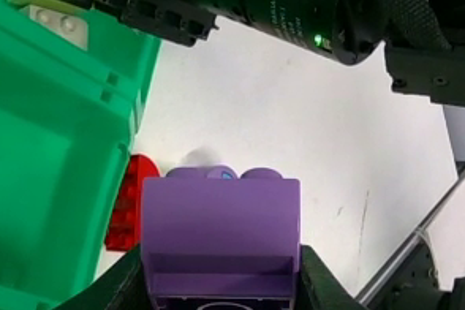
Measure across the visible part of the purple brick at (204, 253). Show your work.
Physical span ≈ 3.1 cm
Edges: (141, 253), (299, 253)
Span in the image = 299 - 141 = 158 px
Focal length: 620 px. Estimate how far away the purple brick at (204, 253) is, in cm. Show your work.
Distance = focal length × physical span / span in the image = 620 × 3.1 / 158 = 12.2 cm
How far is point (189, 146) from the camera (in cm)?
47.0
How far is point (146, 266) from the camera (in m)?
0.125
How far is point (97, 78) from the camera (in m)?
0.315
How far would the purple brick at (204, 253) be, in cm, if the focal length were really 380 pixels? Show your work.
Distance = focal length × physical span / span in the image = 380 × 3.1 / 158 = 7.5 cm
